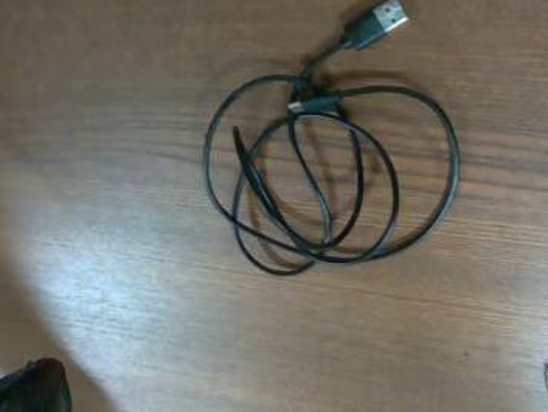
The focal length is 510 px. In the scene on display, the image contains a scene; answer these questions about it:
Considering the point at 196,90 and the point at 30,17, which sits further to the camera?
the point at 30,17

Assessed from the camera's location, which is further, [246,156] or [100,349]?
[100,349]

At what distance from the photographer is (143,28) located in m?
0.297

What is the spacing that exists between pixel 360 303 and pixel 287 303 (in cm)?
4.8

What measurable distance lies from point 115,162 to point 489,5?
24.0 centimetres

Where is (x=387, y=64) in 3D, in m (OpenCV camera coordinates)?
(0.059, -0.073, 0.257)

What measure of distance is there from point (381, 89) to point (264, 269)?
0.131m

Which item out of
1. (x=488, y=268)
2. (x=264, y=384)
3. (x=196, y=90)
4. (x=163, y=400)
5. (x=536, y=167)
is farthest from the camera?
(x=163, y=400)

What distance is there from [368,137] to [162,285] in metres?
0.182

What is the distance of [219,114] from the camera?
29.6cm

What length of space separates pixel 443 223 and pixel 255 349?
0.519 feet

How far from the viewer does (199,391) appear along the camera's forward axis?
15.06 inches

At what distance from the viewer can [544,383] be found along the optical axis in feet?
0.940

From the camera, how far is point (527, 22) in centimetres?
22.8

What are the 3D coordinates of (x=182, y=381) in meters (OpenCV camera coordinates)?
(-0.068, 0.132, 0.384)

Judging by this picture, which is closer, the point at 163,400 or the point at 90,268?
the point at 90,268

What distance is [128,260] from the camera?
14.21 inches

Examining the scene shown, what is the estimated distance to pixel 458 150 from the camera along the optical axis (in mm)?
258

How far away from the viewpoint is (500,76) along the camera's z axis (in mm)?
240

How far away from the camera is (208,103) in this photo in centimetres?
29.9

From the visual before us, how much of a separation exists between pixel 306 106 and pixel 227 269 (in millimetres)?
125

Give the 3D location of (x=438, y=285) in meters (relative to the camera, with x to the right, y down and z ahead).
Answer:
(0.097, 0.046, 0.288)

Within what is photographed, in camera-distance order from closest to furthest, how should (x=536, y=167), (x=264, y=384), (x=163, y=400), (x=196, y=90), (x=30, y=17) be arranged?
(x=536, y=167) < (x=196, y=90) < (x=30, y=17) < (x=264, y=384) < (x=163, y=400)
